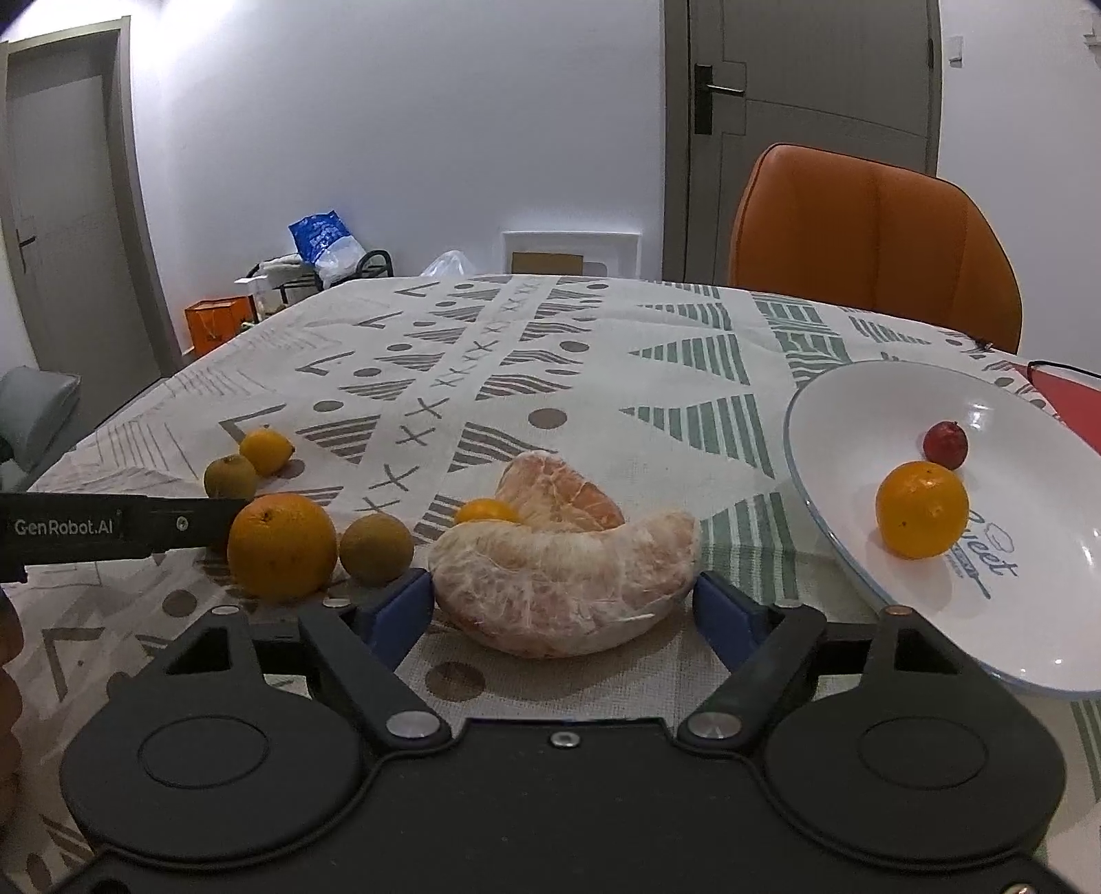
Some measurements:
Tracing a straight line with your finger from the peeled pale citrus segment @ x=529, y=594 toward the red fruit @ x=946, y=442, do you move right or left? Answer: right
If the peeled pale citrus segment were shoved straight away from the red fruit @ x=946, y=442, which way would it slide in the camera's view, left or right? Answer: left
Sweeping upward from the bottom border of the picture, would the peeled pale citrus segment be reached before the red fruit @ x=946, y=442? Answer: yes
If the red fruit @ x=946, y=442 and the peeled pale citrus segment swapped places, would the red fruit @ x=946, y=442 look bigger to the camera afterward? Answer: yes
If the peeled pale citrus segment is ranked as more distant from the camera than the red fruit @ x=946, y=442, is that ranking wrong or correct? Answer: wrong
